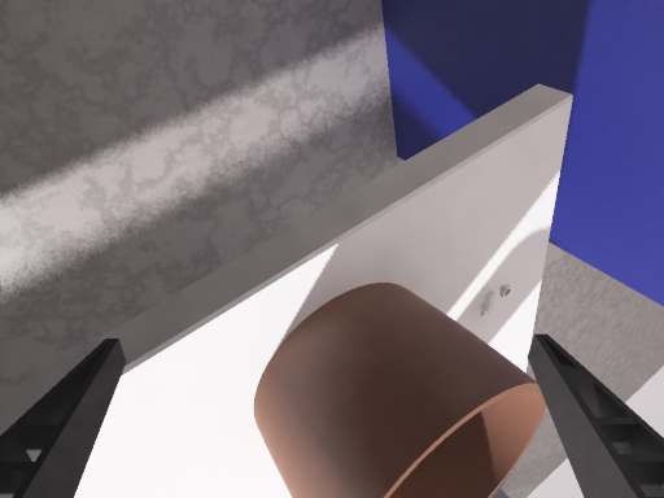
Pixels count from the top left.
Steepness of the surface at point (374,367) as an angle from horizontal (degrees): 87 degrees
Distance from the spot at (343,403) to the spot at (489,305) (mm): 195 mm
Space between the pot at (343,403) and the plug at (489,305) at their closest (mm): 66 mm
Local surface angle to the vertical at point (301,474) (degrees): 3 degrees
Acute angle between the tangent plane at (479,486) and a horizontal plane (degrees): 90 degrees
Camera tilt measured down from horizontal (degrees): 42 degrees
